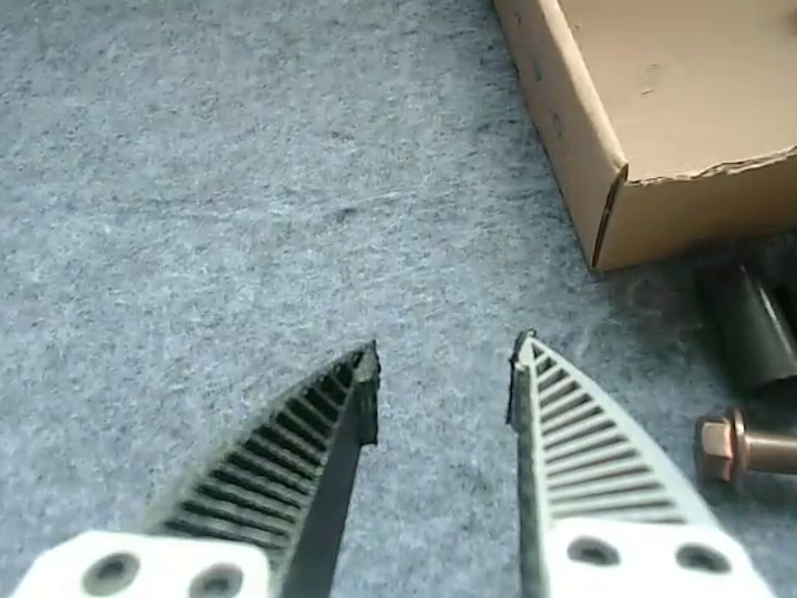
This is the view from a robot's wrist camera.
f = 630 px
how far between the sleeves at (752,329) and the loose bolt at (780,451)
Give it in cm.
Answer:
3.1
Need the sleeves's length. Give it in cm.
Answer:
3.3
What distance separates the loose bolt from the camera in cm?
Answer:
15.2
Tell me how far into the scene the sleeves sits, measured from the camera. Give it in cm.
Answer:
16.6
